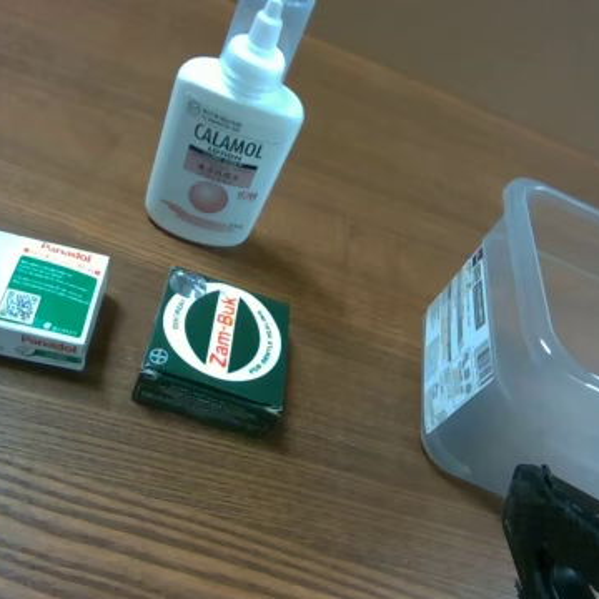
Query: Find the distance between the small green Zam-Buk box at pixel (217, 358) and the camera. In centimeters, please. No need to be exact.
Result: 23 cm.
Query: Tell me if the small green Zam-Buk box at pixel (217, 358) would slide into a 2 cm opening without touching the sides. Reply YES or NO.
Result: NO
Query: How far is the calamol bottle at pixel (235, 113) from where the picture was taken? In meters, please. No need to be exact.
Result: Depth: 0.24 m.
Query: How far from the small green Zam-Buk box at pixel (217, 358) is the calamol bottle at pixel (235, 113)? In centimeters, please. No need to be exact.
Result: I get 11 cm.
